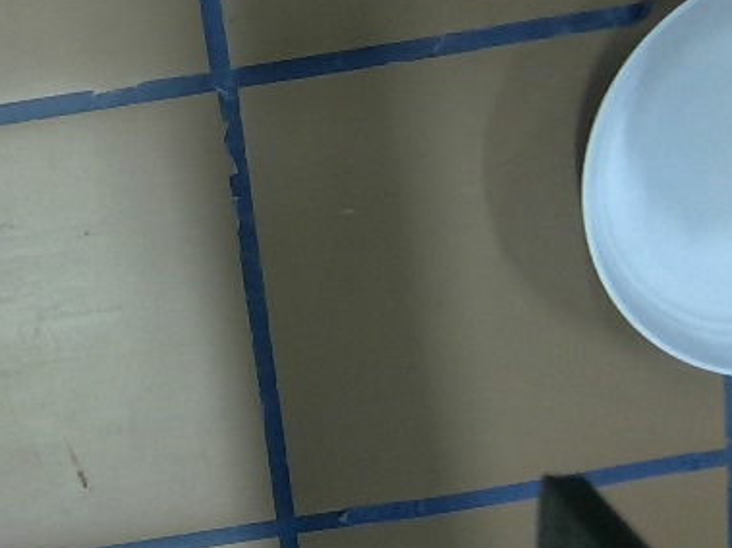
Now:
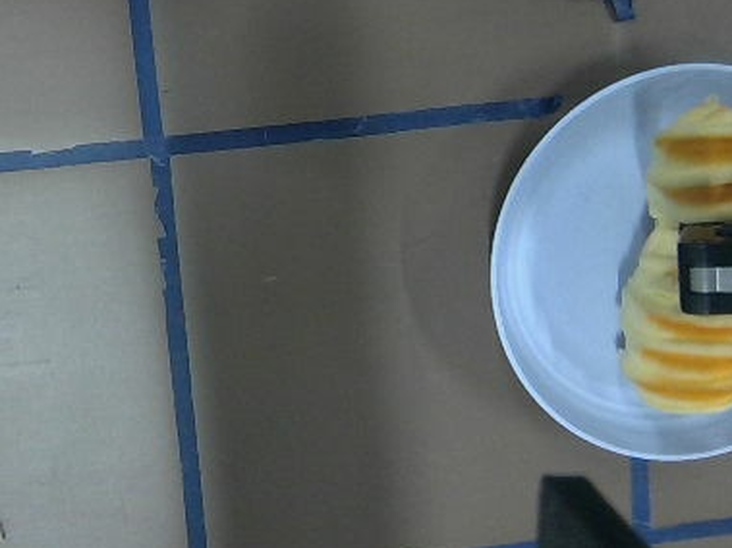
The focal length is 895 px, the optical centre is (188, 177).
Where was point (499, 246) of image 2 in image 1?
[589, 164]
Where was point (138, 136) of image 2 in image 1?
[204, 69]
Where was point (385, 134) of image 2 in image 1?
[465, 53]
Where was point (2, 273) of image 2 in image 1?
[70, 219]
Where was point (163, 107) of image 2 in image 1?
[229, 37]
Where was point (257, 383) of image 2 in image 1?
[339, 319]
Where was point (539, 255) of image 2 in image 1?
[632, 173]
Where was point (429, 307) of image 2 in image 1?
[516, 233]
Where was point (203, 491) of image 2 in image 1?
[287, 431]
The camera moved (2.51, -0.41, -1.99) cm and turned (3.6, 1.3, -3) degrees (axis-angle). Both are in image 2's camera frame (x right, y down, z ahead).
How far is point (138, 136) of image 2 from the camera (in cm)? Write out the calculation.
Same point in image 1: (204, 69)
Lens distortion: small
With the camera's turn undone = (204, 69) rotated by (-3.6, -1.3, 3) degrees = (188, 126)
Disparity in x = 188 - 138 = 50 px
Pixels from centre = 188 - 188 = 0 px
Depth = (focal length * move right - pixels from centre * move ahead) / disparity = (895 * 2.51 - 0 * (-1.99)) / 50 = (2246.45 - 0) / 50 = 2246.45 / 50 = 44.9 cm
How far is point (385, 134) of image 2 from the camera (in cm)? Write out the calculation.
Same point in image 1: (465, 53)
Lens distortion: small
With the camera's turn undone = (465, 53) rotated by (-3.6, -1.3, 3) degrees = (446, 124)
Disparity in x = 446 - 385 = 61 px
Pixels from centre = 446 - 188 = 258 px
Depth = (focal length * move right - pixels from centre * move ahead) / disparity = (895 * 2.51 - 258 * (-1.99)) / 61 = (2246.45 - (-513.42)) / 61 = 2759.87 / 61 = 45.2 cm
